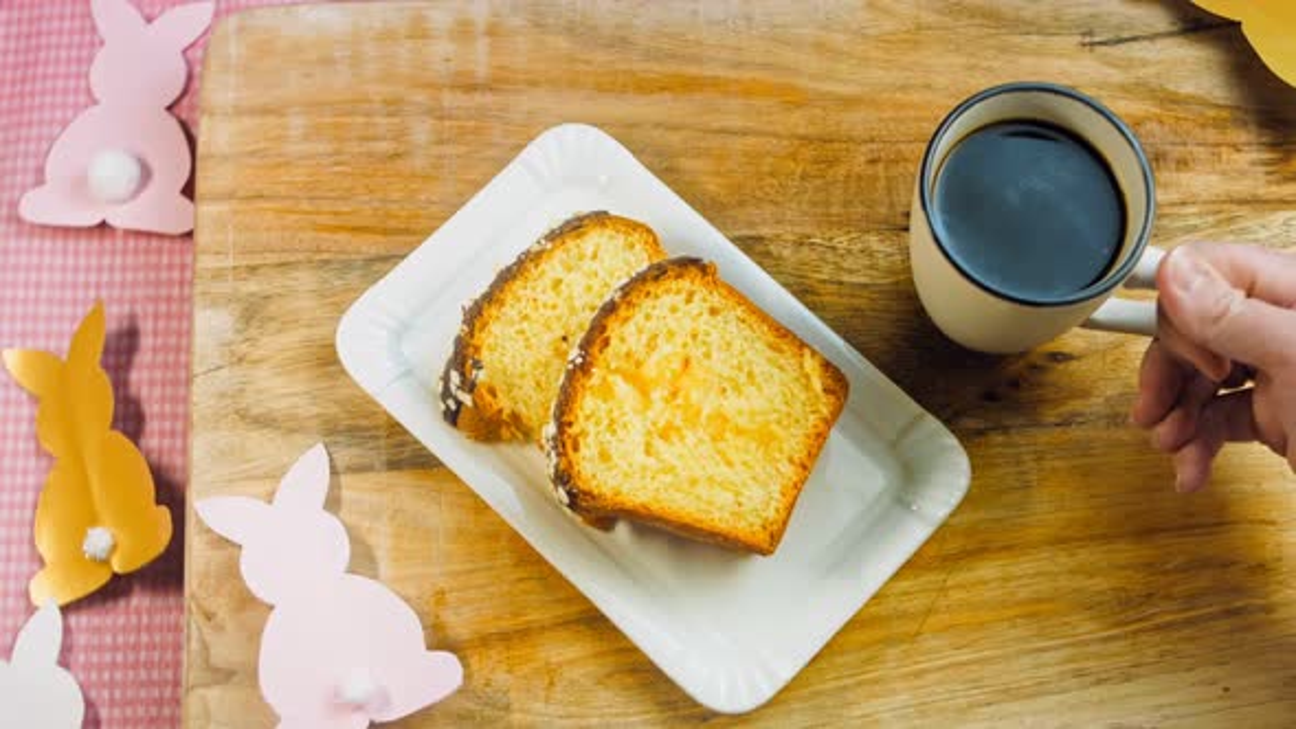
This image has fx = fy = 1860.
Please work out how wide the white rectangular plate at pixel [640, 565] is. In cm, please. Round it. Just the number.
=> 13
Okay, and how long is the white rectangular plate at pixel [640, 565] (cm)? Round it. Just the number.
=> 20
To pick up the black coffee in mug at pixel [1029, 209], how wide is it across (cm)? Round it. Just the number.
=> 7
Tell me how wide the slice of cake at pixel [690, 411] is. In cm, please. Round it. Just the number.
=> 9
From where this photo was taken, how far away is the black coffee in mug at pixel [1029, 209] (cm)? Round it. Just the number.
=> 64
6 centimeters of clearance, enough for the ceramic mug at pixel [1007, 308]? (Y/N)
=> N.
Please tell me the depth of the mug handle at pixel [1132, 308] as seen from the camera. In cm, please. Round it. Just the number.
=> 64
